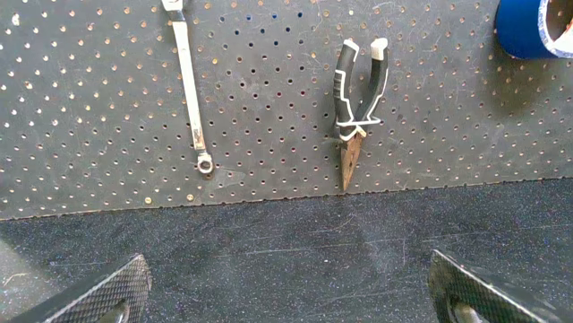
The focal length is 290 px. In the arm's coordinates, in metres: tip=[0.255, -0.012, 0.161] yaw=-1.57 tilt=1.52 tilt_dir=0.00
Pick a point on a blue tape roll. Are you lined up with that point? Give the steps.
Blue tape roll: pixel (525, 40)
Going straight down, the gripper lands: below the image
Offset right in the image ≈ 0.220 m
Offset up in the image ≈ 0.246 m
Image right, in the arm's axes = (cos(yaw), sin(yaw)) = (cos(-1.57), sin(-1.57)) = (0.001, -1.000)
Image up, in the arm's axes = (-sin(yaw), cos(yaw)) = (1.000, 0.001)
Move = offset right × image right + offset up × image up = 0.220 × (0.001, -1.000) + 0.246 × (1.000, 0.001) = (0.246, -0.220) m
New position = tip + move = (0.255, -0.012) + (0.246, -0.220) = (0.501, -0.232) m
Distance to move = √(0.246² + (-0.220)²) = 0.330 m
Lined up (within 0.02 m)? 0.330 ≥ 0.02, so no
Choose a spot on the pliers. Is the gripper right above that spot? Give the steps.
Pliers: pixel (354, 119)
Going straight down, the gripper lands: below the image
Offset right in the image ≈ 0.065 m
Offset up in the image ≈ 0.240 m
Image right, in the arm's axes = (cos(yaw), sin(yaw)) = (cos(-1.57), sin(-1.57)) = (0.001, -1.000)
Image up, in the arm's axes = (-sin(yaw), cos(yaw)) = (1.000, 0.001)
Move = offset right × image right + offset up × image up = 0.065 × (0.001, -1.000) + 0.240 × (1.000, 0.001) = (0.240, -0.065) m
New position = tip + move = (0.255, -0.012) + (0.240, -0.065) = (0.495, -0.077) m
Distance to move = √(0.240² + (-0.065)²) = 0.249 m
Lined up (within 0.02 m)? 0.249 ≥ 0.02, so no
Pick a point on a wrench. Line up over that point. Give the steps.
Wrench: pixel (203, 155)
Going straight down, the gripper lands: below the image
Offset right in the image ≈ -0.108 m
Offset up in the image ≈ 0.229 m
Image right, in the arm's axes = (cos(yaw), sin(yaw)) = (cos(-1.57), sin(-1.57)) = (0.001, -1.000)
Image up, in the arm's axes = (-sin(yaw), cos(yaw)) = (1.000, 0.001)
Move = offset right × image right + offset up × image up = -0.108 × (0.001, -1.000) + 0.229 × (1.000, 0.001) = (0.229, 0.108) m
New position = tip + move = (0.255, -0.012) + (0.229, 0.108) = (0.484, 0.096) m
Distance to move = √(0.229² + 0.108²) = 0.253 m
Already lined up (within 0.02 m)? 0.253 ≥ 0.02, so no
